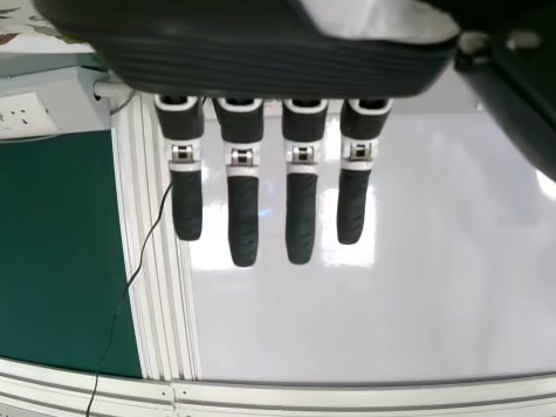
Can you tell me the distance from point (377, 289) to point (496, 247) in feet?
0.613

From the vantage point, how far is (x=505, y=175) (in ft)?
1.956

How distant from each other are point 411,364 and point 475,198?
28.0 centimetres

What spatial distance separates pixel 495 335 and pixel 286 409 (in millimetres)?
357

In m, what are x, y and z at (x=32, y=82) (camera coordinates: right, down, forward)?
(-0.331, -0.167, 0.551)

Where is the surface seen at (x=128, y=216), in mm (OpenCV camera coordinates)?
(-229, 13, 683)

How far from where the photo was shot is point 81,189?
0.682 meters

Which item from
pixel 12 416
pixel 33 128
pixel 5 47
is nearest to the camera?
pixel 5 47

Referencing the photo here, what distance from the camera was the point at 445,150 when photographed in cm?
59.9

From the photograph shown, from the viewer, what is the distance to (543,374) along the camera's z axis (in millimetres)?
664

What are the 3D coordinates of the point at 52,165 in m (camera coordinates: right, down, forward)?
(-0.360, -0.066, 0.679)

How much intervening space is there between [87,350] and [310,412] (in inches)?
15.80

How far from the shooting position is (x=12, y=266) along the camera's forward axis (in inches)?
28.95

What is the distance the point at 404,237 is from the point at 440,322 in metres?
0.152

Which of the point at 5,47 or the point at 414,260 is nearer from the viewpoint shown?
the point at 5,47

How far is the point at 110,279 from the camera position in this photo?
2.340 feet

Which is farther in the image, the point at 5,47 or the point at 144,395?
the point at 144,395

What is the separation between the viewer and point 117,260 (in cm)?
70.3

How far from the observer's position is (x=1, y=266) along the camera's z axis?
0.739m

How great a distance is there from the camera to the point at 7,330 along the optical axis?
2.534 ft

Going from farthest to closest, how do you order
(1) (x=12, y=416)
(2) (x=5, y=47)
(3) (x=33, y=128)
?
1. (1) (x=12, y=416)
2. (3) (x=33, y=128)
3. (2) (x=5, y=47)

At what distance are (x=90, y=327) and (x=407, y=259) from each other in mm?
534

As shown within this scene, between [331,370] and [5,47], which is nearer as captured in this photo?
[5,47]
